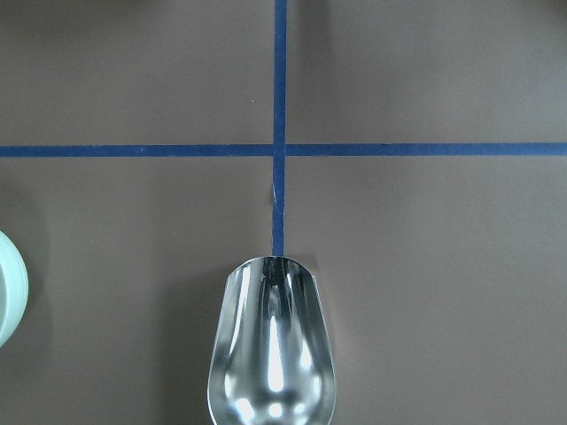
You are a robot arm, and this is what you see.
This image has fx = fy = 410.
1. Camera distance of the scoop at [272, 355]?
32.3 centimetres
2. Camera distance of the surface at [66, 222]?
36.2 centimetres
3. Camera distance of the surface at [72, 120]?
35.9 centimetres
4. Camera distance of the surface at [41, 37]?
36.0 centimetres
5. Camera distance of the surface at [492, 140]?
33.3 centimetres
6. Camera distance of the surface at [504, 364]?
33.6 centimetres
